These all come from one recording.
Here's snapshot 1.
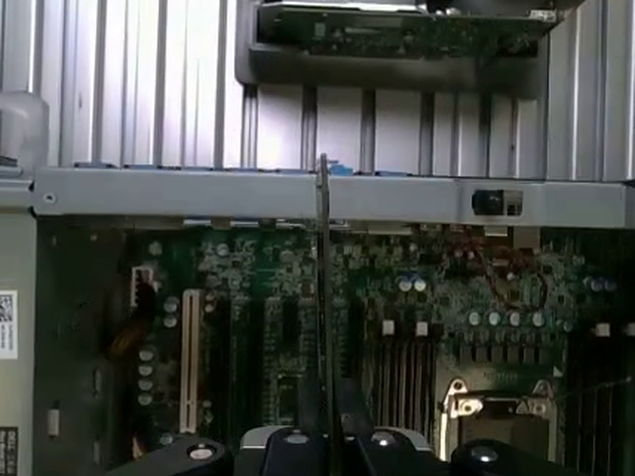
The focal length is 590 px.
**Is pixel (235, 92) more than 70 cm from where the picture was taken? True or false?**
False.

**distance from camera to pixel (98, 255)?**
29 cm.

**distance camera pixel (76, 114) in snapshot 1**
37 cm.

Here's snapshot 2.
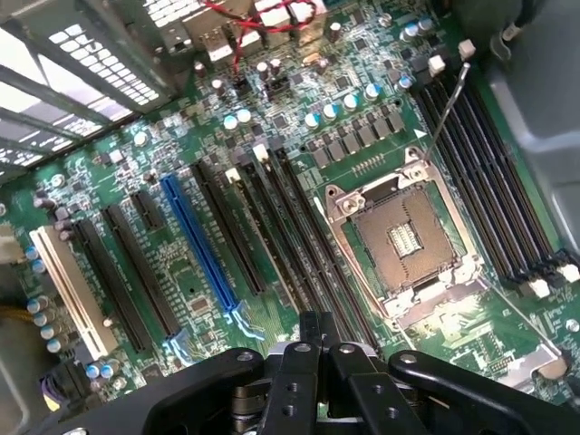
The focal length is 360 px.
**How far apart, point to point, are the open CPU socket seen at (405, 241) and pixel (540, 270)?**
8 cm.

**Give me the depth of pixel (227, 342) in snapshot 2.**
23 cm.

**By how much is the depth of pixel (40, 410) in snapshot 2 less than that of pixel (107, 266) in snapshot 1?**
11 cm.

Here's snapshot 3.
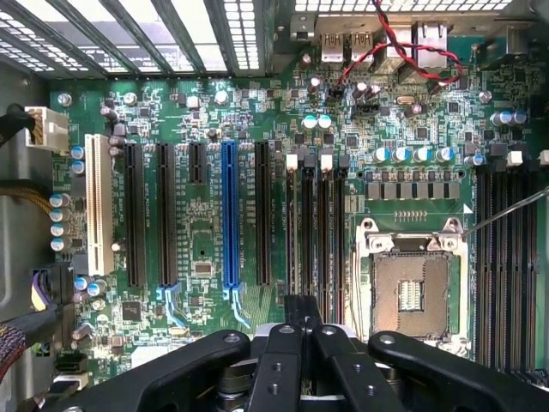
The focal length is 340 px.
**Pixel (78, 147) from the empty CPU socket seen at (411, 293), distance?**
23 cm.

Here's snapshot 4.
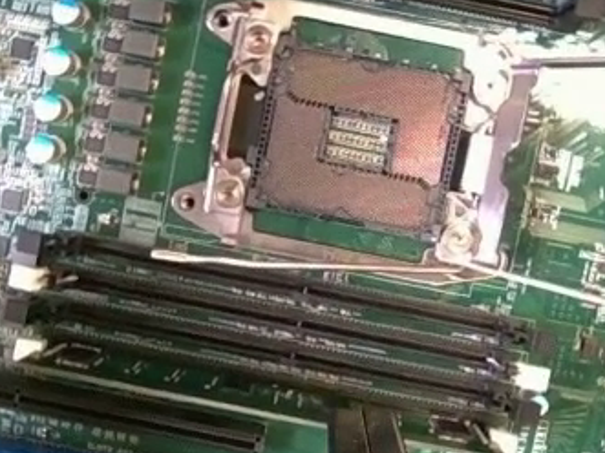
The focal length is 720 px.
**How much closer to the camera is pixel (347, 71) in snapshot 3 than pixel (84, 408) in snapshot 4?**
3 cm.

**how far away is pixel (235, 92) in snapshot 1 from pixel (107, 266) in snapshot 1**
14 cm.

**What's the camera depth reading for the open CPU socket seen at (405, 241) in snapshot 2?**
23 cm.

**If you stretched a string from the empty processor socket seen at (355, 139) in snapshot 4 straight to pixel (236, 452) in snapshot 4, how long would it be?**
10 cm.

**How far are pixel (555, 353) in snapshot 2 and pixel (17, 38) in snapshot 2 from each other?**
26 cm.

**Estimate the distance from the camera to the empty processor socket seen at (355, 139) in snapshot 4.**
22 cm.

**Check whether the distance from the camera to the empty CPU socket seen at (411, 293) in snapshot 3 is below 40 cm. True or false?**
True.

